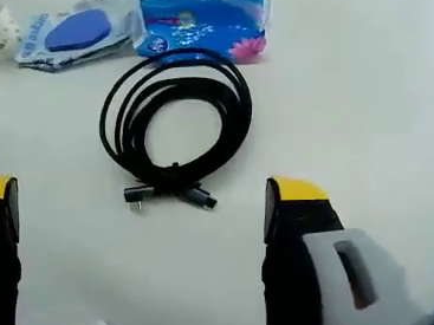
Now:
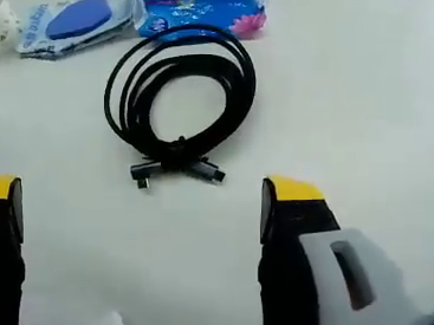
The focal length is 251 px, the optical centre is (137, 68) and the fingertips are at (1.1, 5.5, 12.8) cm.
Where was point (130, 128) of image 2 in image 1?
[125, 151]
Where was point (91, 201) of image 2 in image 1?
[85, 219]
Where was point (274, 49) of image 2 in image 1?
[273, 74]
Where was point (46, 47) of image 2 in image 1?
[45, 59]
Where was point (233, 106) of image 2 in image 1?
[228, 132]
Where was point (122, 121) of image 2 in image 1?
[117, 144]
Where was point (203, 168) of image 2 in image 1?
[195, 194]
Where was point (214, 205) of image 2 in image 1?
[205, 230]
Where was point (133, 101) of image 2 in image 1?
[128, 123]
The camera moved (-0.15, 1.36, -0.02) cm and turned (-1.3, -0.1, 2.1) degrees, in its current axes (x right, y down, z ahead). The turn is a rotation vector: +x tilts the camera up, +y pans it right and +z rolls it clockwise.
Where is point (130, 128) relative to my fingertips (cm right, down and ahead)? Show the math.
Match in image 1: (125, 151)
Lens distortion: too large to triangulate
Depth ≈ 18.7 cm
Right of the camera = (x − centre x) × depth / focal length = (130 − 137) × 18.7 / 251 = -0.5 cm
Down from the camera = (y − centre y) × depth / focal length = (128 − 68) × 18.7 / 251 = 4.5 cm
From the fingertips = (right, down, depth) − fingertips = (-0.5, 4.5, 18.7) − (1.1, 5.5, 12.8) = (-1.6, -1.0, 5.9) cm
Would the fingertips close on that exact spot? no
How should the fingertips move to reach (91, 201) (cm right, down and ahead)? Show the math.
Match in image 1: (85, 219)
Lens distortion: too large to triangulate
Depth ≈ 17.1 cm
Right of the camera ≈ -3.5 cm
Down from the camera ≈ 10.3 cm
From the fingertips = (right, down, depth) − fingertips = (-3.5, 10.3, 17.1) − (1.1, 5.5, 12.8) = (-4.6, 4.8, 4.3) cm
Would the fingertips close on that exact spot? no
